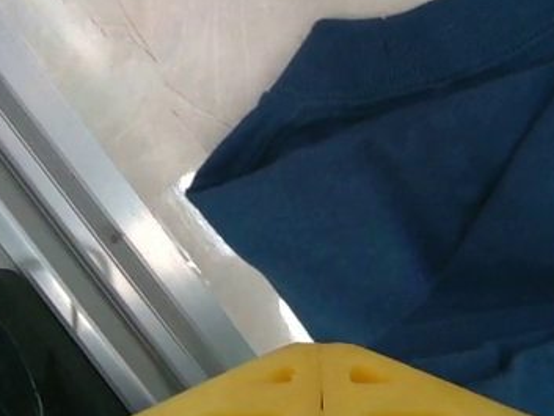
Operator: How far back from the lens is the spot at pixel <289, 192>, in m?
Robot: 0.177 metres
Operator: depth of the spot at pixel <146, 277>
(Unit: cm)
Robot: 23.1 centimetres
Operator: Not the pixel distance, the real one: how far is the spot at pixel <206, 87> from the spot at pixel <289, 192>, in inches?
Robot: 1.8 inches
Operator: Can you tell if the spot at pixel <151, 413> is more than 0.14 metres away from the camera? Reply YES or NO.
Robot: NO
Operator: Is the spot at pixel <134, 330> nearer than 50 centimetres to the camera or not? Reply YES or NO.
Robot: YES
